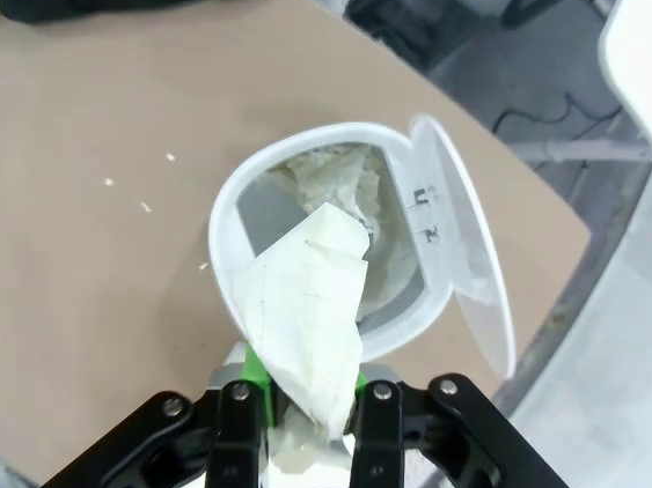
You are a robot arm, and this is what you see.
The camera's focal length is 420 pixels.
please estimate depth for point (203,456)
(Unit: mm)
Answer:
98 millimeters.
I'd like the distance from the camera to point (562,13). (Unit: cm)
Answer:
125.2 centimeters.
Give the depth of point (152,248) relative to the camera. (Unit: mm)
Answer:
334 millimeters.
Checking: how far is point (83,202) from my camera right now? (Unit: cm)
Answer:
31.6 centimeters.
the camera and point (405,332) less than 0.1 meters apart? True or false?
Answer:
False.
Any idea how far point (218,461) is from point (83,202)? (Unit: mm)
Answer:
310 millimeters.
